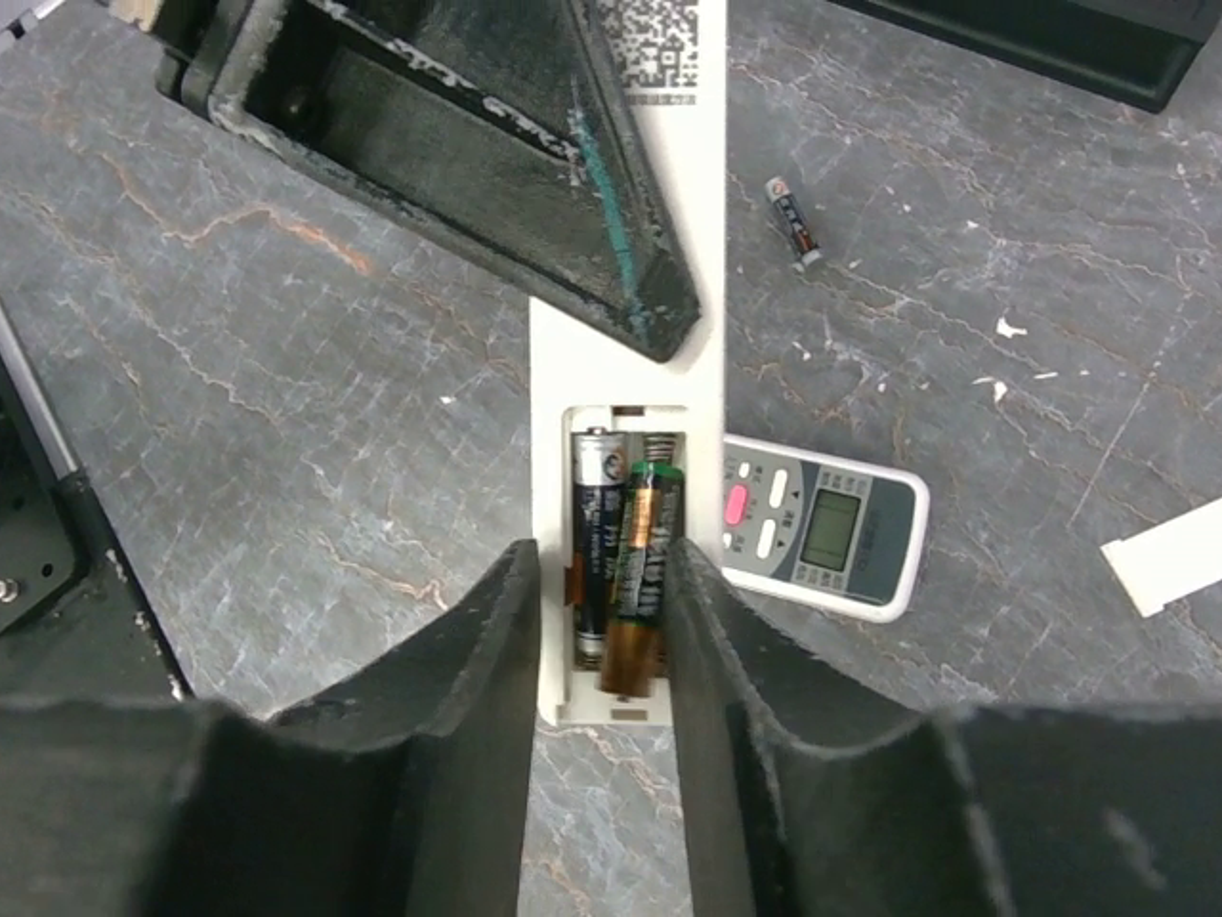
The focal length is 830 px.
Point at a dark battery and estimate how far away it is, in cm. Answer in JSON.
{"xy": [653, 516], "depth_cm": 14.9}
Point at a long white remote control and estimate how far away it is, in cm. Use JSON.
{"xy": [821, 511], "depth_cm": 29.4}
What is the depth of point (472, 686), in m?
0.082
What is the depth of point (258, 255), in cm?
40.0
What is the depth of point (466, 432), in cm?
35.1
